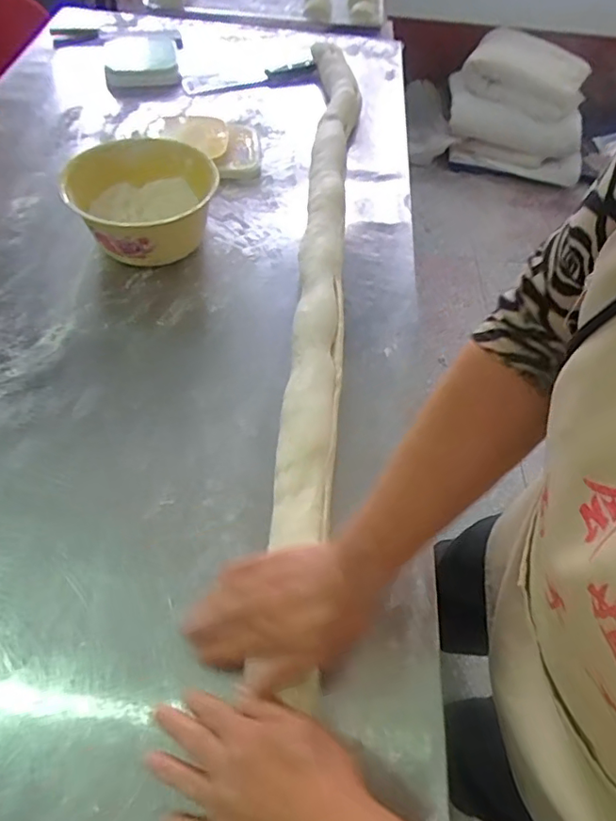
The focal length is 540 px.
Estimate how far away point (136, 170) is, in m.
0.728
